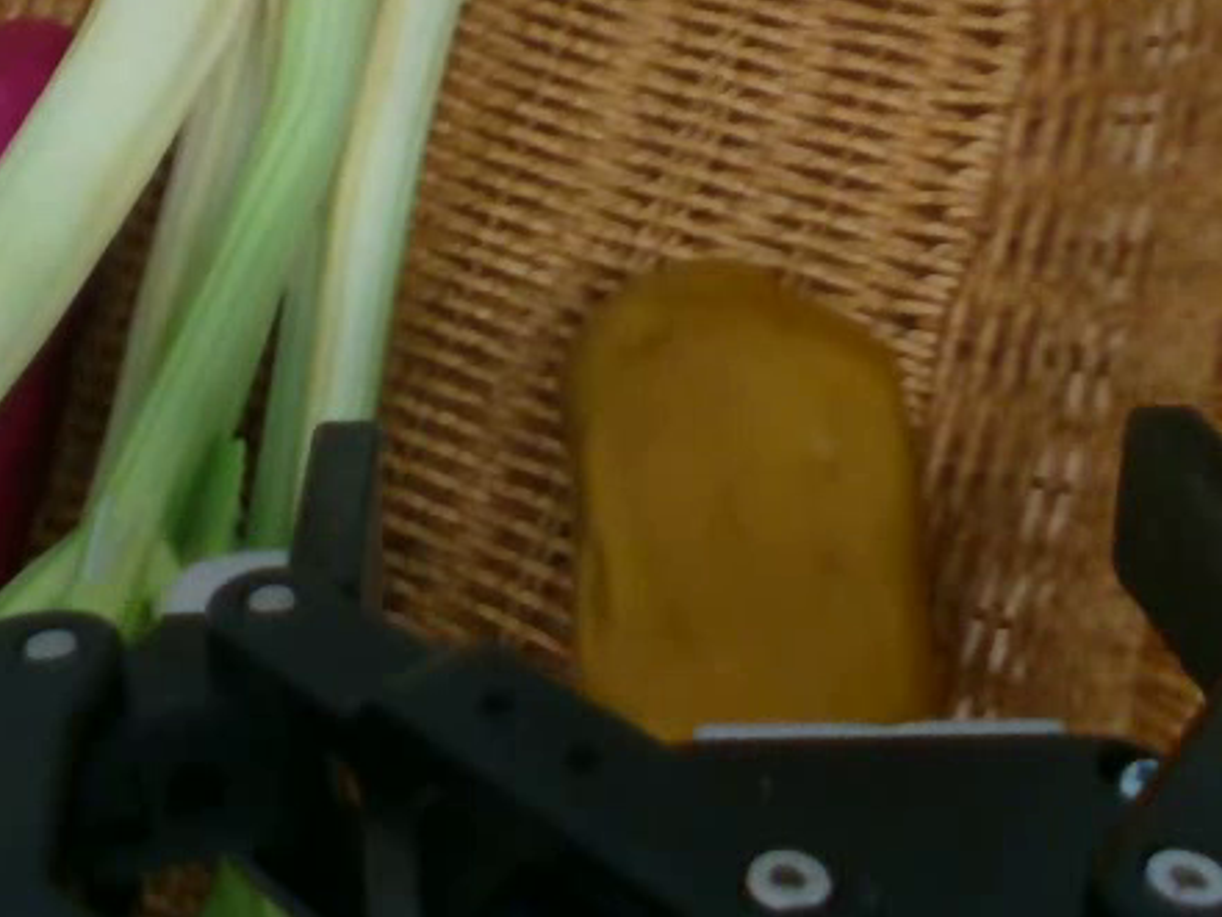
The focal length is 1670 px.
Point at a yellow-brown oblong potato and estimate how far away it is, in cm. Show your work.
Location: (752, 585)
Opposite edges: (582, 509), (914, 482)
Size in the image = √((914 − 582)² + (509 − 482)²) = 333 px
True size ≈ 4.7 cm
Distance from the camera = focal length × true size / size in the image = 1670 × 4.7 / 333 = 23.6 cm
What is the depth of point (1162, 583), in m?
0.17
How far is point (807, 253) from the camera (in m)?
0.30
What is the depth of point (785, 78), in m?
0.31
